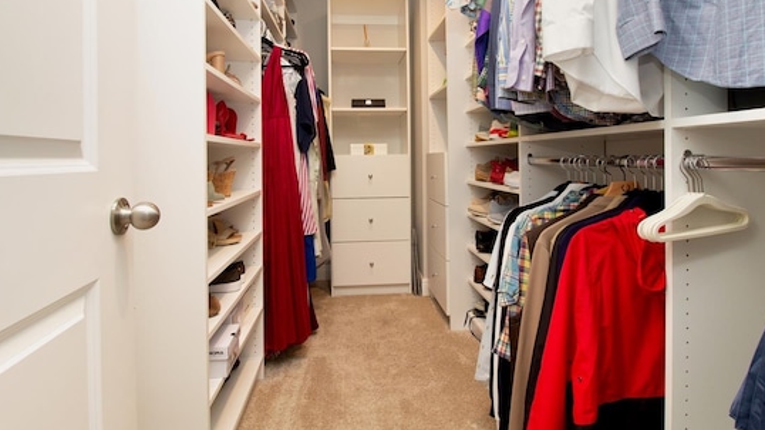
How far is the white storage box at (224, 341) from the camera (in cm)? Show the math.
Edge pixels: (225, 324), (225, 359)
Actual size ≈ 12.3 cm
Size in pixels = 359 - 324 = 35 px
Focal length ≈ 370 px
Depth = focal length * actual size / size in pixels = 370 * 12.3 / 35 = 130.0 cm
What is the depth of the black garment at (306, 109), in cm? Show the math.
Edge pixels: (303, 75), (306, 152)
Actual size ≈ 39.5 cm
Size in pixels = sqrt((306 - 303)^2 + (152 - 75)^2) = 77 px
Depth = focal length * actual size / size in pixels = 370 * 39.5 / 77 = 189.8 cm
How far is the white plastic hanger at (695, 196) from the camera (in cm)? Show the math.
Edge pixels: (683, 155), (748, 225)
Actual size ≈ 19.3 cm
Size in pixels = sqrt((748 - 683)^2 + (225 - 155)^2) = 96 px
Depth = focal length * actual size / size in pixels = 370 * 19.3 / 96 = 74.4 cm
